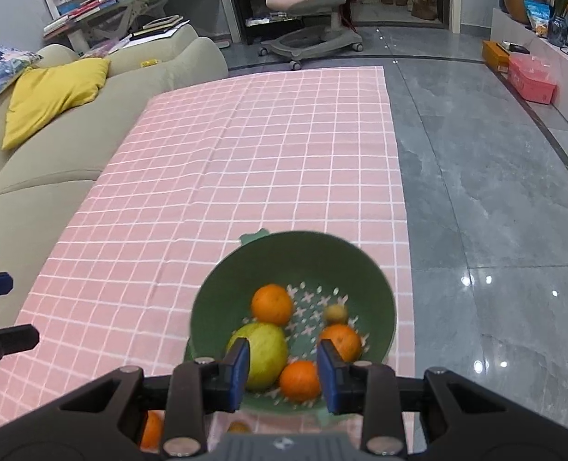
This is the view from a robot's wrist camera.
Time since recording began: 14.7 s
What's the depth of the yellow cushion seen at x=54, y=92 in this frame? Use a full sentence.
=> The depth at the yellow cushion seen at x=54, y=92 is 1038 mm.
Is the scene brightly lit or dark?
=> Brightly lit
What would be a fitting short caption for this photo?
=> Gripper over a bowl of fruit
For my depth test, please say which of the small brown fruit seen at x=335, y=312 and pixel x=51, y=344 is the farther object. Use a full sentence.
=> Ranking the small brown fruit seen at x=335, y=312 and pixel x=51, y=344 by depth, the farther comes out as pixel x=51, y=344.
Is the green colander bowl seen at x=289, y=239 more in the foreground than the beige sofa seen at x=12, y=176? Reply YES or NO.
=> YES
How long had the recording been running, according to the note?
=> The recording had been running for 14.7 seconds.
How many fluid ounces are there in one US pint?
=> 16 US fluid ounces
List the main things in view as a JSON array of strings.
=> ["green bowl with holes", "orange fruits", "yellow-green fruit", "small brown fruits", "pink checked tablecloth", "beige sofa", "yellow cushion", "office chair base", "grey tiled floor", "black gripper"]
